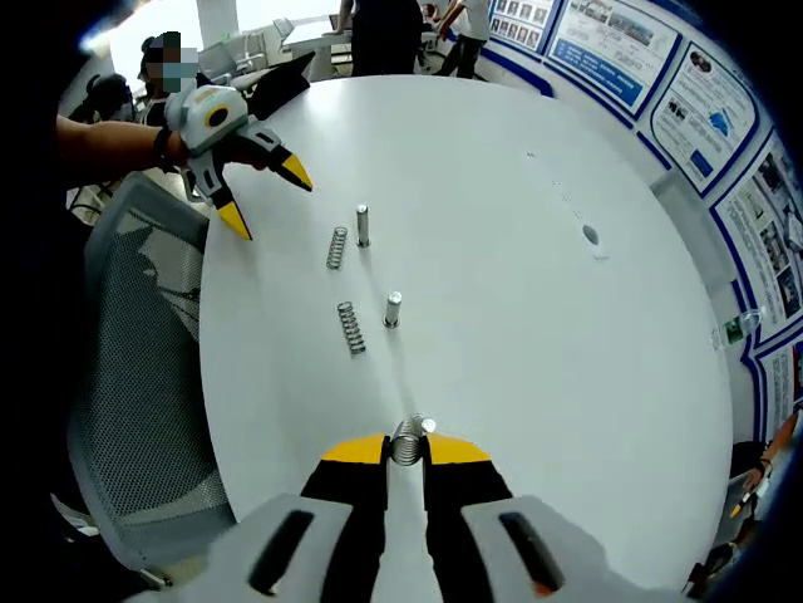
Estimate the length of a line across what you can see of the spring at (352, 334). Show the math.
Actual size ≈ 5.5 cm
Edges: (343, 303), (359, 354)
Size in pixels = √((359 - 343)² + (354 - 303)²) = 53 px
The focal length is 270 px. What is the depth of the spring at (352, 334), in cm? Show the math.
Distance from the camera = focal length × actual size / size in pixels = 270 × 5.5 / 53 = 28.0 cm
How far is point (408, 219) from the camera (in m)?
0.324
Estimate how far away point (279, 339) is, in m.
0.250
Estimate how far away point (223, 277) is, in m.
0.270
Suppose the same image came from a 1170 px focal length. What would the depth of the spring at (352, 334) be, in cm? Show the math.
Distance from the camera = focal length × actual size / size in pixels = 1170 × 5.5 / 53 = 121.4 cm
